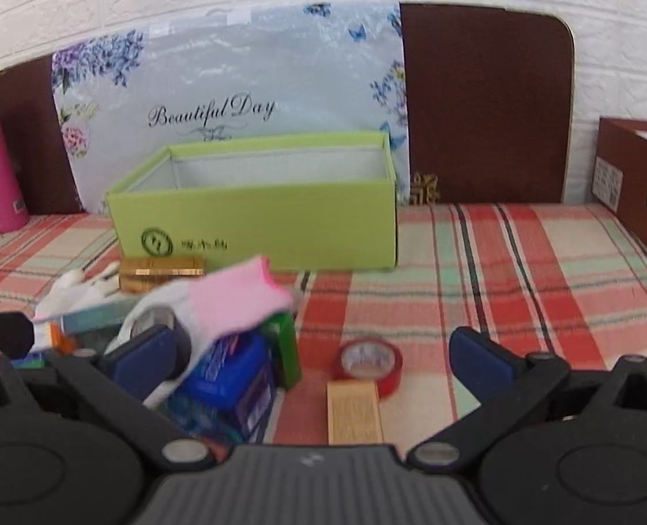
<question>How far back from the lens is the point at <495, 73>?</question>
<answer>43.2 centimetres</answer>
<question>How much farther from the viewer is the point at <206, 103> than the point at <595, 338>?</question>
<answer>20.1 centimetres</answer>
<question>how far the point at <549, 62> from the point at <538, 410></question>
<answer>48.5 centimetres</answer>
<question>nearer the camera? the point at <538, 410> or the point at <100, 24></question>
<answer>The point at <538, 410></answer>
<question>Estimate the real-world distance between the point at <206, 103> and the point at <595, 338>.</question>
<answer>48.7 centimetres</answer>
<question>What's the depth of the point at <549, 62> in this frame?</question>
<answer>41.5 centimetres</answer>
